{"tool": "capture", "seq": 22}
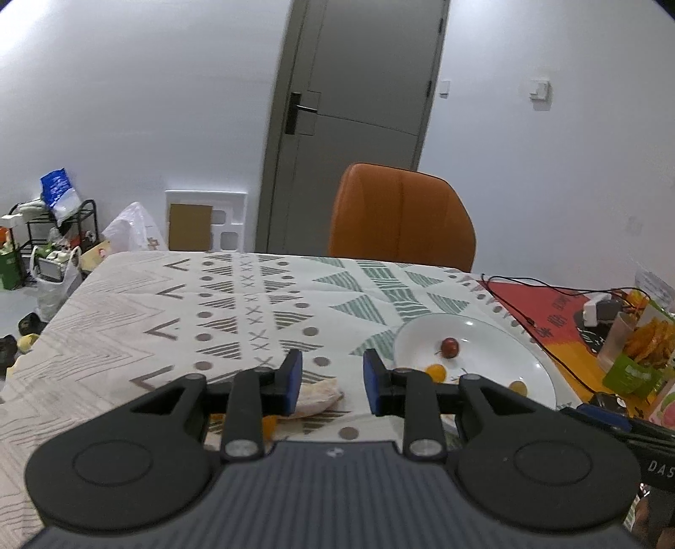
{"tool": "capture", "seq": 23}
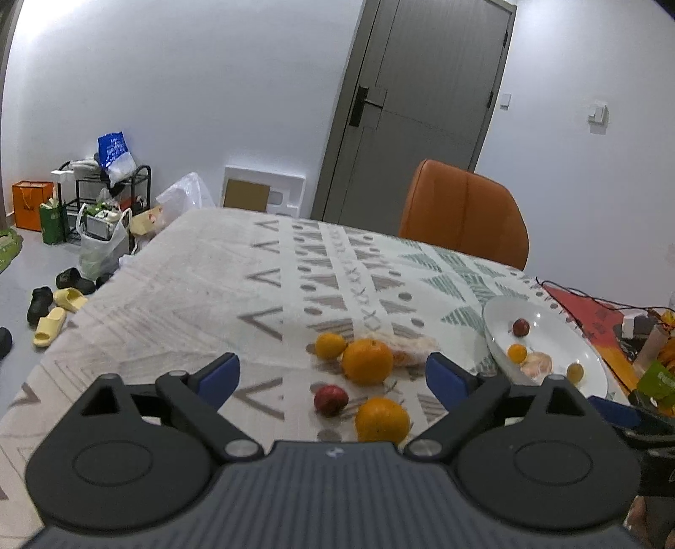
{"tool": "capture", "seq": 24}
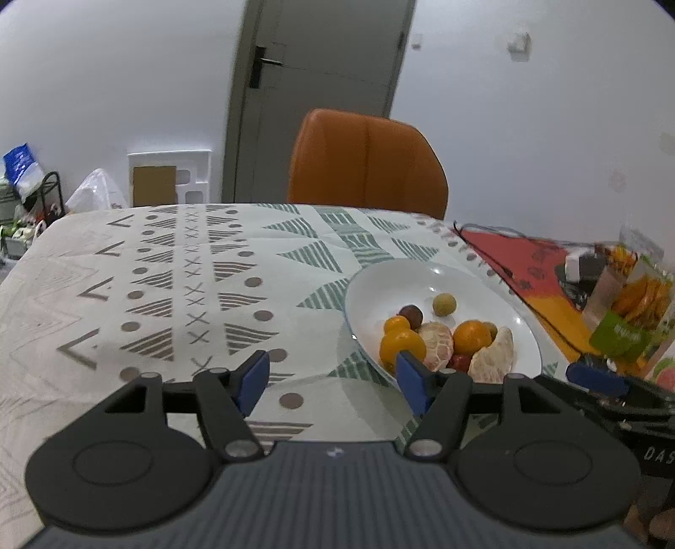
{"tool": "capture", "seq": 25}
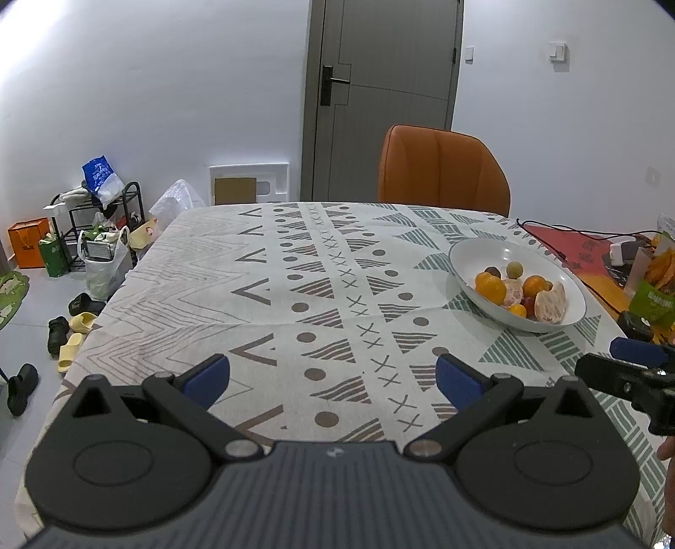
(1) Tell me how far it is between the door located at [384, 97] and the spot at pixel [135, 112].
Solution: 143.7 centimeters
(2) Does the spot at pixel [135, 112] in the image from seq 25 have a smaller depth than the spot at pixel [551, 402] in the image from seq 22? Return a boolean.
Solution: False
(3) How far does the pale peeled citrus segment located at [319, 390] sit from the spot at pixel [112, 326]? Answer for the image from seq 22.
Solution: 25.6 centimeters
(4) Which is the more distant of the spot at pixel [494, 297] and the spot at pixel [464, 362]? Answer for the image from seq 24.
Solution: The spot at pixel [494, 297]
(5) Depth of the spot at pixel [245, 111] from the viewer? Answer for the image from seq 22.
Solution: 139.9 centimeters
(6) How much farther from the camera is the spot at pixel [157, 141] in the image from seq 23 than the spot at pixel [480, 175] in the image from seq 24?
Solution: 38.5 centimeters
